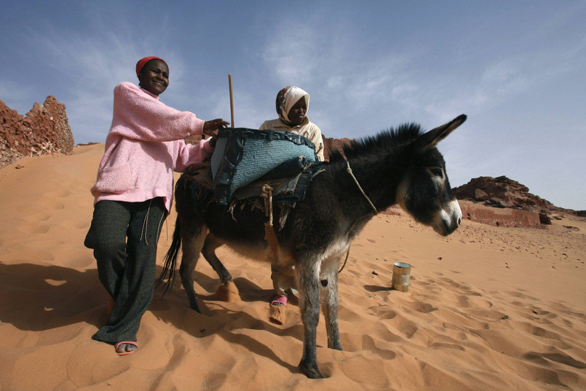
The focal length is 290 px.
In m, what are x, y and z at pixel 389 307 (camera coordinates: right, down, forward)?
(1.22, 1.43, 3.65)

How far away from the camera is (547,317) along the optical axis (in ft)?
13.2

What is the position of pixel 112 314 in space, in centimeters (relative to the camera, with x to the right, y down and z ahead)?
(-138, 92, 220)

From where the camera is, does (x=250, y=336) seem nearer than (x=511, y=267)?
Yes

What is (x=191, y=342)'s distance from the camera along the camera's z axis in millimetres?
2293

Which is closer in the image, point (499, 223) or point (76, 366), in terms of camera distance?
point (76, 366)

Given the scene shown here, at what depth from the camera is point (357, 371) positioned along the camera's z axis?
211 cm

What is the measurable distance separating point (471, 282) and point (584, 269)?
6807 millimetres

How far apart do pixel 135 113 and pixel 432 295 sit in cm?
465

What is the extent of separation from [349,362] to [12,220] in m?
5.71

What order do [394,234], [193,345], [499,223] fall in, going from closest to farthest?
[193,345], [394,234], [499,223]

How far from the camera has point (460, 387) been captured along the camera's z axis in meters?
2.06

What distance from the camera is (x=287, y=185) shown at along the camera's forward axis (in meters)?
2.28

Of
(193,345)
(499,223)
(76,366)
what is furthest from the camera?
(499,223)

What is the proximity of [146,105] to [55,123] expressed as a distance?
12.1m

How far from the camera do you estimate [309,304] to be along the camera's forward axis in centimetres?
215

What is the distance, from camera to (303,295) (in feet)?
7.13

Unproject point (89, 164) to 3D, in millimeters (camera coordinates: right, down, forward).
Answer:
(-7087, -1088, 9969)

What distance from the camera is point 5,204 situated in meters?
5.41

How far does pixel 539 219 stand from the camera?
20.9 metres

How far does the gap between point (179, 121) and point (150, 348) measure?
1.68 m

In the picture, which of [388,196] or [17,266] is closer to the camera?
[388,196]

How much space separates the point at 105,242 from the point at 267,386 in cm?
150
